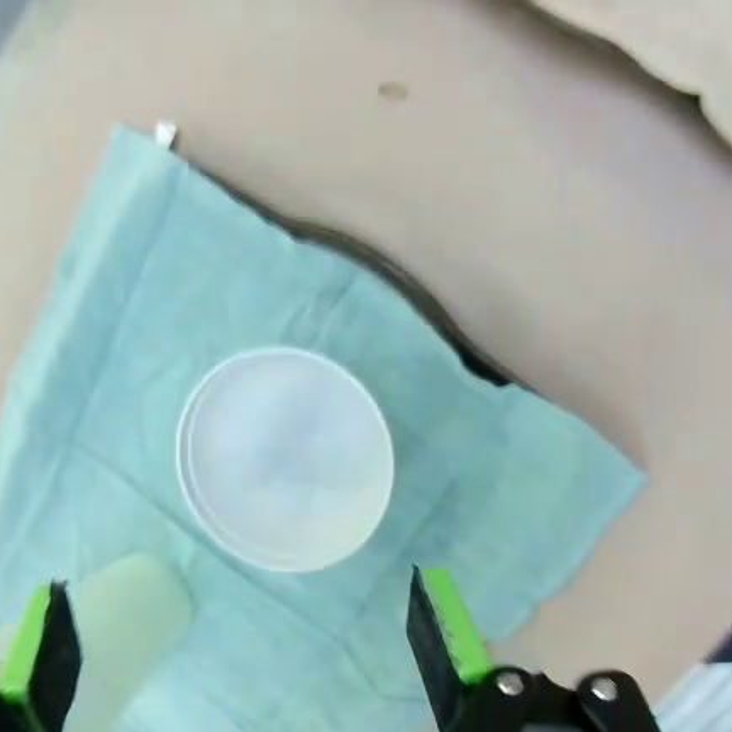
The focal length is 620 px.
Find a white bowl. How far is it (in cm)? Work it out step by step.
Position in the image: (283, 460)
Endpoints: (285, 348), (285, 571)
Apparent size = 571 - 348 = 223 px
True size ~ 11.5 cm
Depth = focal length * true size / apparent size = 620 * 11.5 / 223 = 32.0 cm
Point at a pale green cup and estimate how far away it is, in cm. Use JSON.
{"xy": [119, 636], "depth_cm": 31.5}
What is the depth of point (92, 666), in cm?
28.5
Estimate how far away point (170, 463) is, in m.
0.381
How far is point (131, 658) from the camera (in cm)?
31.8
